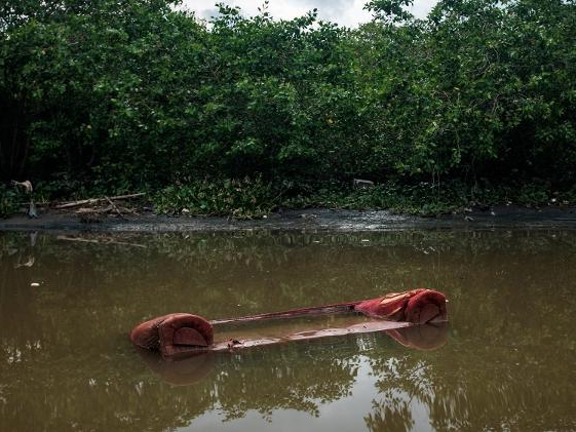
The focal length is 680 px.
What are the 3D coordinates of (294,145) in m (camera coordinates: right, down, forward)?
(0.13, -1.52, 14.60)

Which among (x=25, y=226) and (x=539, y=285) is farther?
(x=25, y=226)

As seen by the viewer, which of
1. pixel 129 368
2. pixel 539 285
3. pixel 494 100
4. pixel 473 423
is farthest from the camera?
pixel 494 100

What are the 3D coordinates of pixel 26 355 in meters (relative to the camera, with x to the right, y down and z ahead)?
(-2.22, 1.18, 5.79)

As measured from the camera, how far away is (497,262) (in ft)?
32.3

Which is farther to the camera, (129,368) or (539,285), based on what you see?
(539,285)

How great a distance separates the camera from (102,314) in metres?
7.15

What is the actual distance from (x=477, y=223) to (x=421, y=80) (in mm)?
3276

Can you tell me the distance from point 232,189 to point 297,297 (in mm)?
7396

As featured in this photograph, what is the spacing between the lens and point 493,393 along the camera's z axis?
4.78m

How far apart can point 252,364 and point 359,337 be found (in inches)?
46.5

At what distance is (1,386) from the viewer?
503 cm

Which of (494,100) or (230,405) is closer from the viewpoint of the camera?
(230,405)

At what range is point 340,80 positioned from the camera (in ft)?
52.8

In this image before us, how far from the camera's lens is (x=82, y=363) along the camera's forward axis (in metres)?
5.52

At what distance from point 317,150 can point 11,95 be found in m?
7.63

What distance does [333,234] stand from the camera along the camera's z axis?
43.4 ft

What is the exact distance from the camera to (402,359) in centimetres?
551

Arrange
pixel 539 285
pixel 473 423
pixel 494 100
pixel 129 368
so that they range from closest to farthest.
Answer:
pixel 473 423 < pixel 129 368 < pixel 539 285 < pixel 494 100

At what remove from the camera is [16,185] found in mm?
15916

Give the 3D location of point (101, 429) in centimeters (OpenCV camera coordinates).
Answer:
(-119, 136, 434)

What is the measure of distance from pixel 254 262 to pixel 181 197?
17.4 feet

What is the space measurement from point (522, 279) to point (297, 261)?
3.28 meters
